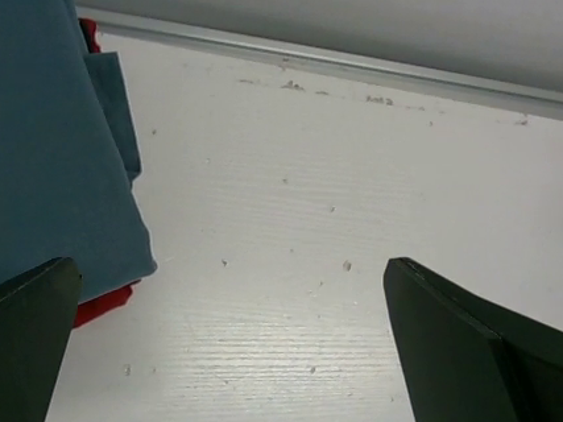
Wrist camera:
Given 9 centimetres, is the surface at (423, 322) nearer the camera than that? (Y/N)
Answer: N
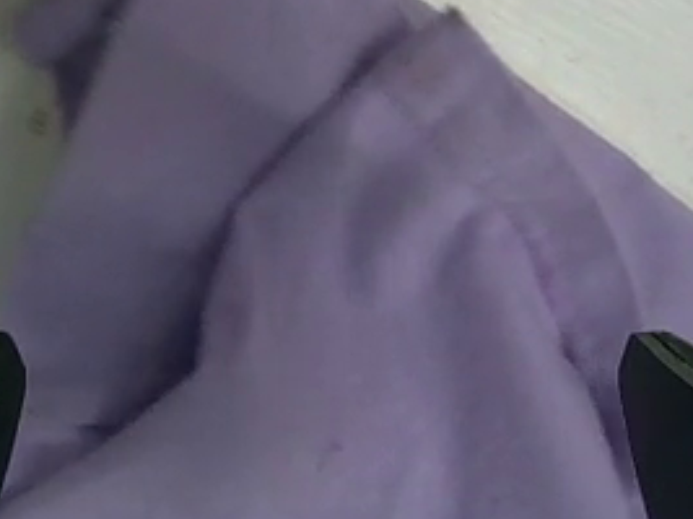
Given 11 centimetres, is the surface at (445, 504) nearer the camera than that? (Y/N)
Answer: N
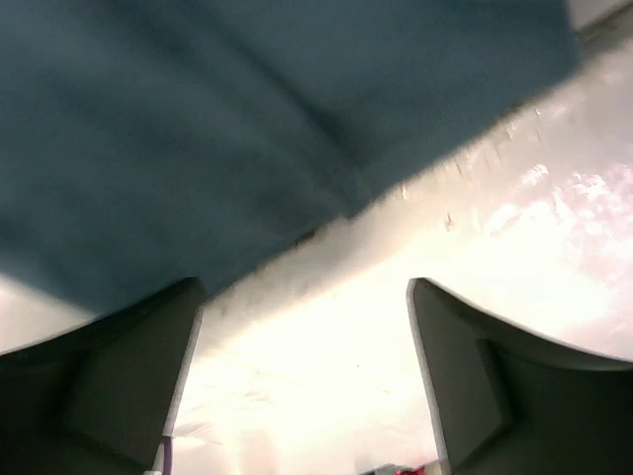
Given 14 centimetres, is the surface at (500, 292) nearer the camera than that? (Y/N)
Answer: N
